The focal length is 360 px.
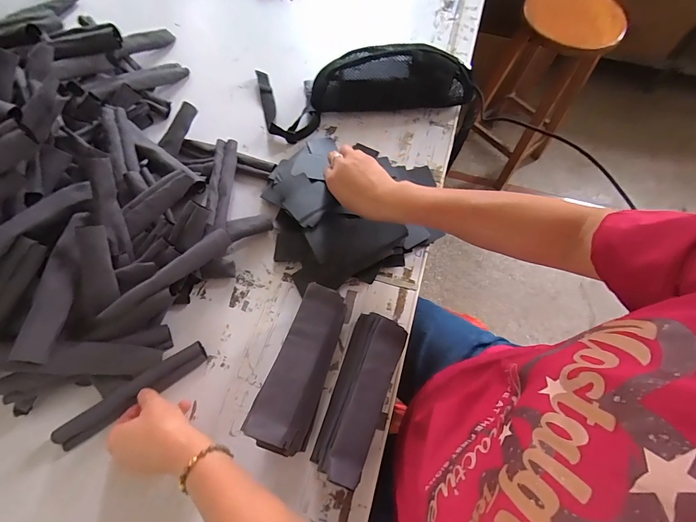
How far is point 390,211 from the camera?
461mm

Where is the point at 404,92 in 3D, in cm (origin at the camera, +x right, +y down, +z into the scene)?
(10.4, -30.9, 66.9)

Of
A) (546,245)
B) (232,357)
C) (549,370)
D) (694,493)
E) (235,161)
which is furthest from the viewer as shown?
(235,161)

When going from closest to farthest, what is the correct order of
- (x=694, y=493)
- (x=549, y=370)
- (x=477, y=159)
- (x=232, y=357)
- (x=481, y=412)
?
(x=694, y=493) → (x=549, y=370) → (x=481, y=412) → (x=232, y=357) → (x=477, y=159)

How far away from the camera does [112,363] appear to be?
463 mm

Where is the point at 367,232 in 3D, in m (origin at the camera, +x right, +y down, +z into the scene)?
(0.030, -0.043, 0.543)

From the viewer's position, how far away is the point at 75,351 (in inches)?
17.47

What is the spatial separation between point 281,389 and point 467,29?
2.705 ft

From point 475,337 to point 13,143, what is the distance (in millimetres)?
637

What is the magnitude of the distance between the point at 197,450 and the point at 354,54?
70.4 centimetres

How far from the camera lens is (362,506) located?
43.1cm

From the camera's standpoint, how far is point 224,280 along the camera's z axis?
0.538m

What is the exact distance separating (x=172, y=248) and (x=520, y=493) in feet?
1.490

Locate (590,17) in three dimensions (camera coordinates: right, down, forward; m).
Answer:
(0.702, -0.705, 1.056)

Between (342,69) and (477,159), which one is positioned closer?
(342,69)

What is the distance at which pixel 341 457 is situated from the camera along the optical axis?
39.2cm

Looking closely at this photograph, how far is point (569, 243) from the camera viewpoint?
16.05 inches

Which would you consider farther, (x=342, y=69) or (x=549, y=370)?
(x=342, y=69)

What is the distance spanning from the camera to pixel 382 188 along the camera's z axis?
47.0cm

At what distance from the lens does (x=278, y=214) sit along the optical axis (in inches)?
22.60

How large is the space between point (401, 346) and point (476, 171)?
132.4 cm

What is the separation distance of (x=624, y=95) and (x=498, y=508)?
198.2cm

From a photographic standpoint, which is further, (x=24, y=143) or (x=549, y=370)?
(x=24, y=143)
